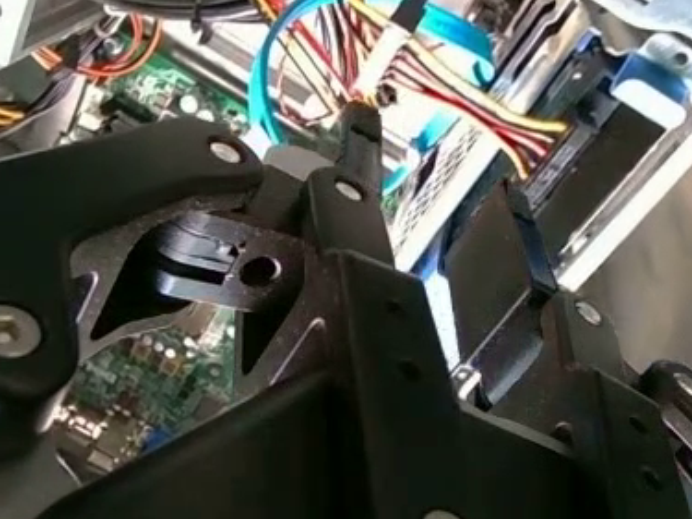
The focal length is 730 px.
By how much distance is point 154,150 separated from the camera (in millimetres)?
103

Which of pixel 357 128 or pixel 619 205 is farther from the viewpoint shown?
pixel 619 205

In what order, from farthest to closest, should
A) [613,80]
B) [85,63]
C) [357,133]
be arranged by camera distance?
[85,63] > [613,80] > [357,133]

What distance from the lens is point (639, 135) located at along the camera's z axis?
0.17 m

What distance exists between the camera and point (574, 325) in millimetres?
118

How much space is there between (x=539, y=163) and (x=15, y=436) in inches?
5.23

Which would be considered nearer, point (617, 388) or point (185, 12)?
point (617, 388)

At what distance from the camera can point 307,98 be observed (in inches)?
13.21

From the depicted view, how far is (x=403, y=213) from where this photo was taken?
25.3 centimetres

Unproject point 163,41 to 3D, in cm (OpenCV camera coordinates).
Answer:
(-8.3, -9.9, 33.2)

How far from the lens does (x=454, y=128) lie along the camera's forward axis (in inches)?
9.72

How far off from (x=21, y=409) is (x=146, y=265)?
40 millimetres

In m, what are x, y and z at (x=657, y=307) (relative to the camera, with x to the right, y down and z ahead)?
(0.117, 0.018, 0.268)

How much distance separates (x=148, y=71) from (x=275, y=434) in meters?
0.29

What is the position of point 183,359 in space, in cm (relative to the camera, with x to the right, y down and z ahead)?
(-9.2, 5.6, 42.1)

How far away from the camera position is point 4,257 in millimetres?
76

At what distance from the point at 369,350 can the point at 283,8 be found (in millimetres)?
190

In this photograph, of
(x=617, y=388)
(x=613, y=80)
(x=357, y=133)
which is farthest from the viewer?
(x=613, y=80)

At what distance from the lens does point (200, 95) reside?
0.33m

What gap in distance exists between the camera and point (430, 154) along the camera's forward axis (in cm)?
26.6

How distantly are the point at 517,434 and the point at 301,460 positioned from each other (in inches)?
1.25

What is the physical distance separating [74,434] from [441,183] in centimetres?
32.6

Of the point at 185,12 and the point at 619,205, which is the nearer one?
the point at 619,205
